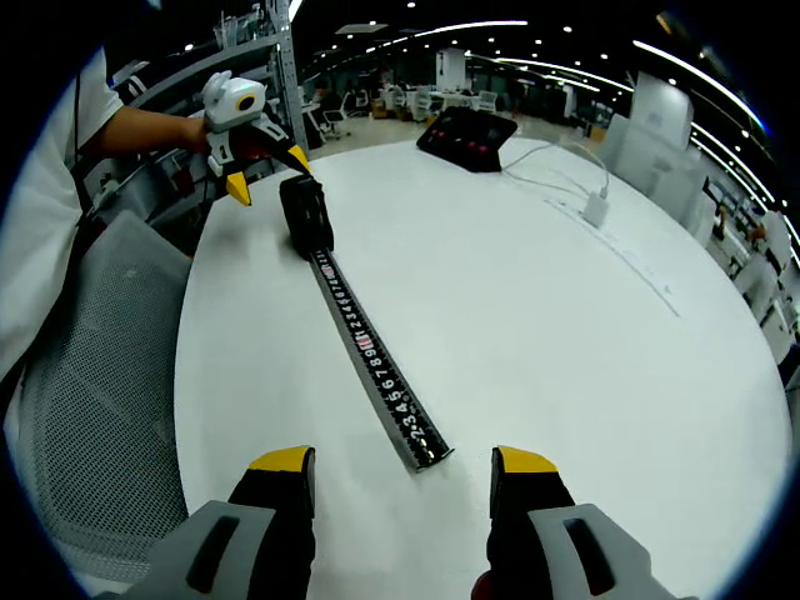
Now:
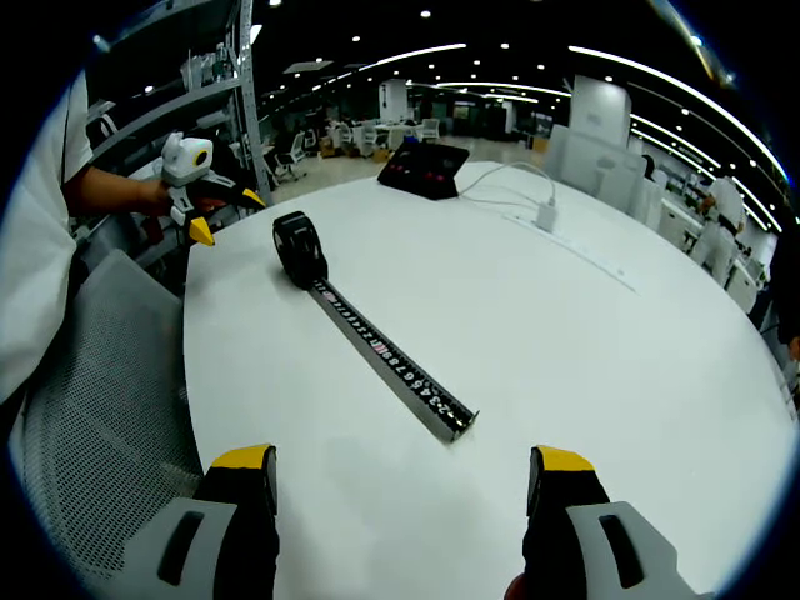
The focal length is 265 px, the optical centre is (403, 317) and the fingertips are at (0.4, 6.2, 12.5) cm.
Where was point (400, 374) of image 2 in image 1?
[378, 379]
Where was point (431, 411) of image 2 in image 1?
[401, 434]
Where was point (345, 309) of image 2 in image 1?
[340, 288]
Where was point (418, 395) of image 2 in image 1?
[391, 410]
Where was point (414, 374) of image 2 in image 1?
[394, 382]
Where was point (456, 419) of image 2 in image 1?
[429, 448]
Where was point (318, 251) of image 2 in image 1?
[323, 219]
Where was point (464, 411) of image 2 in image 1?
[439, 442]
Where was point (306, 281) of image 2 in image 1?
[308, 252]
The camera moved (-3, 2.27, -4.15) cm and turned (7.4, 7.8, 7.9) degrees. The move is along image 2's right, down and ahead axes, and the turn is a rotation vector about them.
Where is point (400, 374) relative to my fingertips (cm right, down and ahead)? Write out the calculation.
In image 1: (378, 379)
Lens distortion: small
With the camera's turn undone = (378, 379) rotated by (-7.4, -7.8, -7.9) degrees = (351, 424)
Disparity in y = 424 - 374 = 50 px
Pixels from centre = 424 - 317 = 107 px
Depth = (focal length * move down - pixels from centre * move ahead) / disparity = (265 * 2.27 - 107 * (-4.15)) / 50 = (601.55 - (-444.05)) / 50 = 1045.6 / 50 = 20.9 cm
Right of the camera = (x - centre x) * depth / focal length = (400 - 403) * 20.9 / 265 = -0.2 cm
Down from the camera = (y - centre y) * depth / focal length = (374 - 317) * 20.9 / 265 = 4.5 cm
From the fingertips = (right, down, depth) - fingertips = (-0.2, 4.5, 20.9) - (0.4, 6.2, 12.5) = (-0.6, -1.7, 8.4) cm
Between the fingers? no
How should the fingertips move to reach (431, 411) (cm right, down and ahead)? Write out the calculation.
In image 1: (401, 434)
Lens distortion: small
With the camera's turn undone = (401, 434) rotated by (-7.4, -7.8, -7.9) degrees = (383, 480)
Disparity in y = 480 - 411 = 69 px
Pixels from centre = 480 - 317 = 163 px
Depth = (focal length * move down - pixels from centre * move ahead) / disparity = (265 * 2.27 - 163 * (-4.15)) / 69 = (601.55 - (-676.45)) / 69 = 1278 / 69 = 18.5 cm
Right of the camera ~ 2.1 cm
Down from the camera ~ 6.9 cm
From the fingertips = (right, down, depth) - fingertips = (2.1, 6.9, 18.5) - (0.4, 6.2, 12.5) = (1.7, 0.7, 6.0) cm
Between the fingers? no
